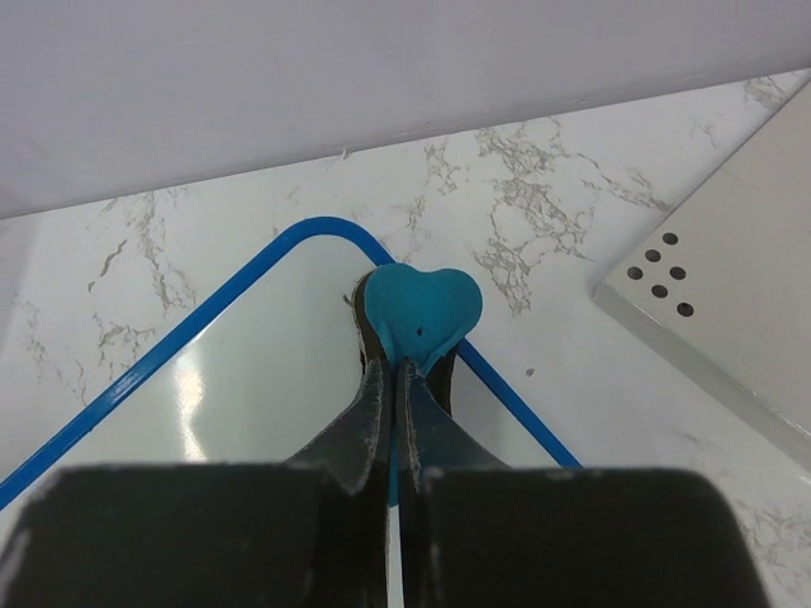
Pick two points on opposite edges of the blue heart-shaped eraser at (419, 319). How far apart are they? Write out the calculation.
Actual size ≈ 3.2 cm
Endpoints: (367, 314), (474, 325)
Apparent size = sqrt((474 - 367)^2 + (325 - 314)^2) = 108 px
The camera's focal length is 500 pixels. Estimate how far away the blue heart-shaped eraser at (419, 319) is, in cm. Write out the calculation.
Distance = focal length * actual size / apparent size = 500 * 3.2 / 108 = 14.8 cm
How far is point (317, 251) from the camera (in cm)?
31.8
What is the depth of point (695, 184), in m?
0.295
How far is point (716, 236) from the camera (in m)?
0.263
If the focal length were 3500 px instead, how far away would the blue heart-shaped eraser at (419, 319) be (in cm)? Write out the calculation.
Distance = focal length * actual size / apparent size = 3500 * 3.2 / 108 = 103.7 cm
